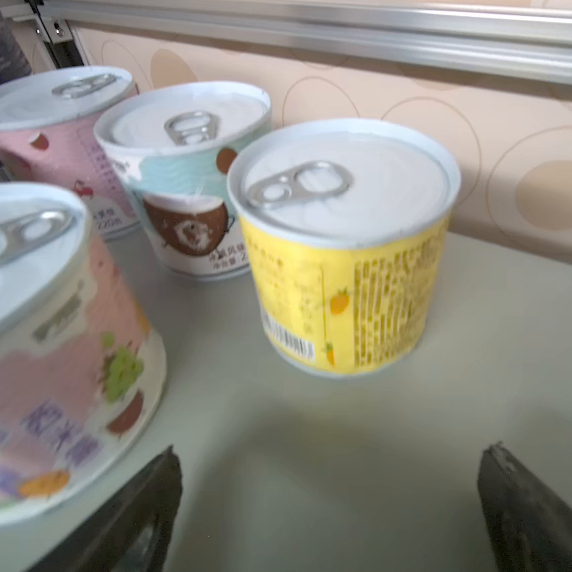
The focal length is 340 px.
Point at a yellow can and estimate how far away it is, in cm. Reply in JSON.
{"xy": [343, 190], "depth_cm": 10.4}
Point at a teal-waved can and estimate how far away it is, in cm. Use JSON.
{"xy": [173, 136], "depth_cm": 13.4}
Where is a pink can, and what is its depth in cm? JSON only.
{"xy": [10, 352], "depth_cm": 7.3}
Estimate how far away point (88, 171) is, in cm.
16.5
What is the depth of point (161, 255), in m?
0.162
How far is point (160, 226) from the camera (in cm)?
14.6
